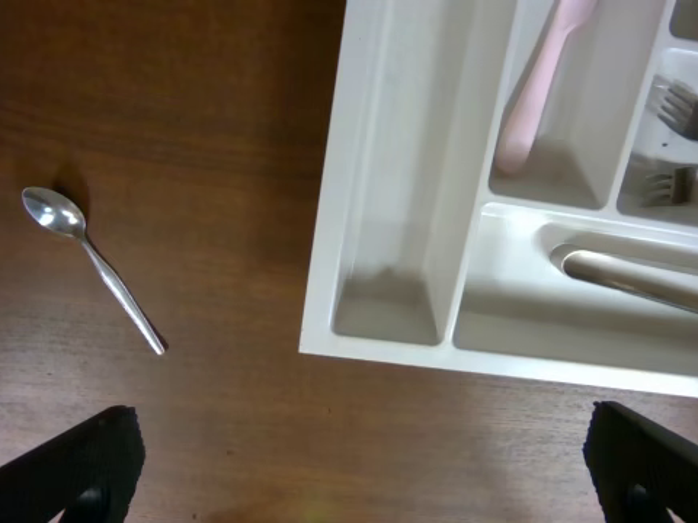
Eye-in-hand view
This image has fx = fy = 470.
> Left or right in the image: which way should the spoon near (x=51, y=208) be moved to line up with the gripper? Return JSON.
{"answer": "right"}
> For the spoon near (x=51, y=208) to end up at the fork near (x=691, y=115), does it shift right or left? Return JSON.
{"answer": "right"}
> The gripper should steer clear of the fork near (x=691, y=115). Does that mean moving down or up in the image? Return JSON.
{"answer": "down"}
> Which way, up or down in the image, would the spoon near (x=51, y=208) have to slide to end up at the fork near (x=691, y=115)? Return JSON.
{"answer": "up"}
